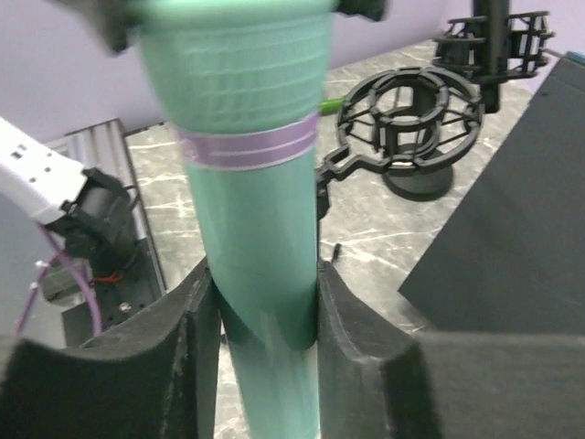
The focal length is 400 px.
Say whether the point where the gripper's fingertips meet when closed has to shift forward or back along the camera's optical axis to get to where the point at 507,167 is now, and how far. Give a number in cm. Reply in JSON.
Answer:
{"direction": "forward", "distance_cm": 21.0}

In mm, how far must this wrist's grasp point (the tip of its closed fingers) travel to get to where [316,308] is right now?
29

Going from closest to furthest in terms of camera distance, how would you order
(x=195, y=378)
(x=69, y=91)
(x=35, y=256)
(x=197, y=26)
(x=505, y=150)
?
(x=197, y=26)
(x=195, y=378)
(x=505, y=150)
(x=35, y=256)
(x=69, y=91)

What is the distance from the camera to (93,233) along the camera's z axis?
17.03 inches

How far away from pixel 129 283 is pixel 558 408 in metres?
0.545

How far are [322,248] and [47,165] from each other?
34.3cm

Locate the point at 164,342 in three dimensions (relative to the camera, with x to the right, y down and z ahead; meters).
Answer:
(-0.023, 0.022, 0.072)

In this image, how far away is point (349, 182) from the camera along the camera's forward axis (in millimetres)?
617

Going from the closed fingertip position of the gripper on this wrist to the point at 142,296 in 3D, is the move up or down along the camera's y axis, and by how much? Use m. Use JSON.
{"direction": "down", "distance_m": 0.081}

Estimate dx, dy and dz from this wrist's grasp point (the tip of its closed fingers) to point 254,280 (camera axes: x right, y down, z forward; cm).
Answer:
(-0.2, -0.1, -4.1)

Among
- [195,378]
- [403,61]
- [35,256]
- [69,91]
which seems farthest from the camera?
[403,61]

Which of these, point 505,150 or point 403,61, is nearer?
point 505,150

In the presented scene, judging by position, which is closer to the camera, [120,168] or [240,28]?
[240,28]

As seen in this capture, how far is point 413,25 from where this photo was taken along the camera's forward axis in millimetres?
839

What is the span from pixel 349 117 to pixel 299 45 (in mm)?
216

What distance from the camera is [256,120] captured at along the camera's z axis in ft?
0.270

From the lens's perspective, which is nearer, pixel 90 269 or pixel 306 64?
pixel 306 64

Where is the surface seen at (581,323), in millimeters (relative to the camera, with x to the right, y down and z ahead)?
(253, 91, 347)

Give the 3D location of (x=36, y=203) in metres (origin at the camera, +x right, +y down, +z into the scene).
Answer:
(-0.263, -0.016, 0.400)

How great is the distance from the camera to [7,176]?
379 millimetres

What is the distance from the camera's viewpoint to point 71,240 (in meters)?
0.433

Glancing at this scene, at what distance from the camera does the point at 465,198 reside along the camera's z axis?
1.289 feet

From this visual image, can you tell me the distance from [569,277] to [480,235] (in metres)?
0.081

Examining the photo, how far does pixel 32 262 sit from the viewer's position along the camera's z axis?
551 mm

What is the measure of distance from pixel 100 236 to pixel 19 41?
0.354 meters

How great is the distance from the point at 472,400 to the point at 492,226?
39.3cm

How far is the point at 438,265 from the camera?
43.1 cm
